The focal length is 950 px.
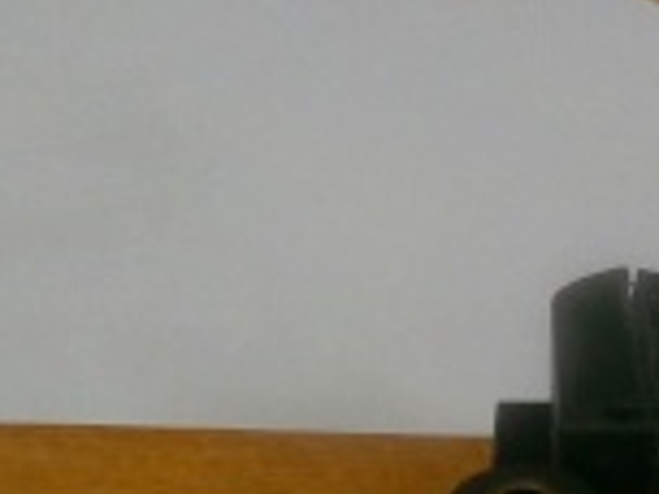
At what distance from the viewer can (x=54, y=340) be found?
27.8cm

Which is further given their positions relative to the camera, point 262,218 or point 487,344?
point 262,218

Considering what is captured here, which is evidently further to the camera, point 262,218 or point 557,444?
point 262,218

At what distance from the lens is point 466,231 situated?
304 mm

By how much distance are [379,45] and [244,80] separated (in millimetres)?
56

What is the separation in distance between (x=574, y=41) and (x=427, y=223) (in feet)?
0.423

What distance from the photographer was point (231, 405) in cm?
26.0

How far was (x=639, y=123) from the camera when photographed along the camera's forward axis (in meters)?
0.344

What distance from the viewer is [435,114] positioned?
13.75 inches

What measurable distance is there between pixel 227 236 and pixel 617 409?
235 millimetres

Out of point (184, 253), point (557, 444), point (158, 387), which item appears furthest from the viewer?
point (184, 253)

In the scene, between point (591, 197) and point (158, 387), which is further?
point (591, 197)

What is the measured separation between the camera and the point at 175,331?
279mm

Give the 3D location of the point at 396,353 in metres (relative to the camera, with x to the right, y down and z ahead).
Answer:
(0.020, 0.030, 0.270)

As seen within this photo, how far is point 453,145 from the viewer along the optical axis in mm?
337

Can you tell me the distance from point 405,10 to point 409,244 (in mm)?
140

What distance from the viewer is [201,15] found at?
1.304 feet

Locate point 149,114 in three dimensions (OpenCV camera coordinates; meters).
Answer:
(-0.059, -0.045, 0.350)

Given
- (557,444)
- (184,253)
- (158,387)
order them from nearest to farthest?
(557,444)
(158,387)
(184,253)

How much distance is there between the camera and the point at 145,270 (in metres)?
0.296

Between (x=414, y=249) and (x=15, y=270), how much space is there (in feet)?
0.379

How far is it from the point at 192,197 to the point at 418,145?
7.8 centimetres

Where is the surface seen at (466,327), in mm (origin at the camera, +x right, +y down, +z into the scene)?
(40, 24, 276)
